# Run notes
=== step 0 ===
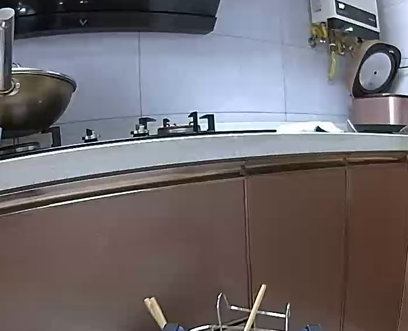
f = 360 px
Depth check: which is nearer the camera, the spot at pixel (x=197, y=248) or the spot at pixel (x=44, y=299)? the spot at pixel (x=44, y=299)
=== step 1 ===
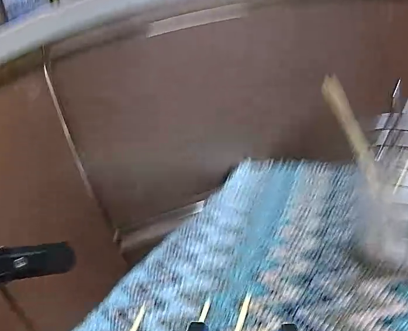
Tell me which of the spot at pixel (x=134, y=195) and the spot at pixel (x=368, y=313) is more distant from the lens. the spot at pixel (x=134, y=195)
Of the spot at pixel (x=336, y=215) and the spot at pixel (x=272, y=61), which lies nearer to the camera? the spot at pixel (x=336, y=215)
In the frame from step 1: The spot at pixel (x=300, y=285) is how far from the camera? 13.4 inches
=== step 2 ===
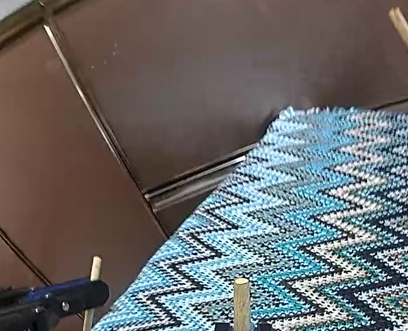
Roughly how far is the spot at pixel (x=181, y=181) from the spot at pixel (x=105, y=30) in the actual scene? 10.2 inches
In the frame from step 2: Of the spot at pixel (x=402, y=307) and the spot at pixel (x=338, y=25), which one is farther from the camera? the spot at pixel (x=338, y=25)
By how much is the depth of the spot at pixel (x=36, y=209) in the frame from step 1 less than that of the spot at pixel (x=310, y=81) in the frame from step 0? 36.3 inches
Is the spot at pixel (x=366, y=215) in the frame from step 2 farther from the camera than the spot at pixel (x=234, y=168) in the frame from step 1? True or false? false
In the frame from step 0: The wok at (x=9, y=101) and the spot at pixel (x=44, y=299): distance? 15.1 inches
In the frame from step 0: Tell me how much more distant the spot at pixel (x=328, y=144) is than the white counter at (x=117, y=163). 8.1 inches
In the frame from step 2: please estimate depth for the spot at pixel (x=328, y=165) 15.5 inches
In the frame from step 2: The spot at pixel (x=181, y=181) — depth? 22.1 inches
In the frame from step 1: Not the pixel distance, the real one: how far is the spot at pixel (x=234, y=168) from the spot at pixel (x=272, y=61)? 7.6 inches
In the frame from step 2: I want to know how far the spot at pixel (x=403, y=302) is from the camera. 8.9 inches
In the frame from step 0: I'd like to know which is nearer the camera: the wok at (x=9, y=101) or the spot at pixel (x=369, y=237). the wok at (x=9, y=101)
